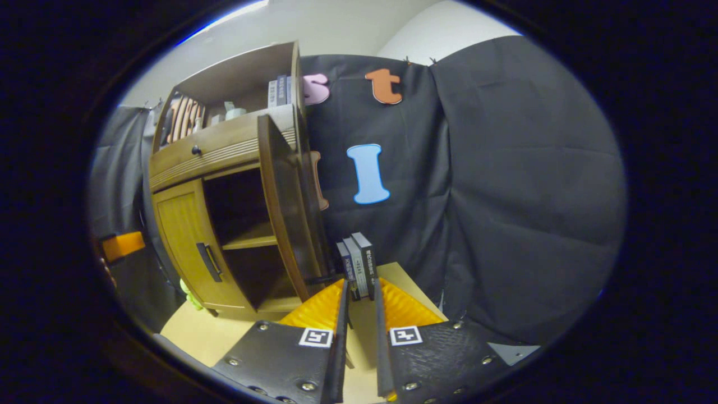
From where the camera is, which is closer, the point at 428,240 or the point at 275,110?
the point at 275,110

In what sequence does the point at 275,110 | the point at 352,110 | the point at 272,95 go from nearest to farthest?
the point at 275,110
the point at 272,95
the point at 352,110

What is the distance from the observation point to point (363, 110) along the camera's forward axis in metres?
0.197

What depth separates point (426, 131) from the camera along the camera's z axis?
0.212 m

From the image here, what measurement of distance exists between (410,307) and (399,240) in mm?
157

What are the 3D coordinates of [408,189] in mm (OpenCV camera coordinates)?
(62, -24, 221)

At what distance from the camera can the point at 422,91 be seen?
0.672 feet

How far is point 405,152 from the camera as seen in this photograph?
21.2cm

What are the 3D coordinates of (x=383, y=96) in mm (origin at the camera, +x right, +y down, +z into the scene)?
(32, -164, 197)

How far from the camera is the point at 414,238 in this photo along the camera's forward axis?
0.776 feet

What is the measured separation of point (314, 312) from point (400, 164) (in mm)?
198

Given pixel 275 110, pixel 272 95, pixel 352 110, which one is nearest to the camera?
pixel 275 110

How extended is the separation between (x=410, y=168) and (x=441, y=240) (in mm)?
127

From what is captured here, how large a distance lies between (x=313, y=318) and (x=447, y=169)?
0.790 feet

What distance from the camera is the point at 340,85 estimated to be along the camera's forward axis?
186mm

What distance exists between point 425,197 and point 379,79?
0.197 meters

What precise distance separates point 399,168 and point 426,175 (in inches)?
1.52

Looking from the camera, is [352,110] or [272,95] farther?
[352,110]

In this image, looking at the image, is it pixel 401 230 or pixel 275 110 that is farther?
pixel 401 230

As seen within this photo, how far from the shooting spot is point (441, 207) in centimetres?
23.3

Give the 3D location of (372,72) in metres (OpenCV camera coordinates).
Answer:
(0.017, -0.214, 0.187)

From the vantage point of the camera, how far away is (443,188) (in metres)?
0.228

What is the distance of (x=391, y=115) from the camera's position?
20.3 cm
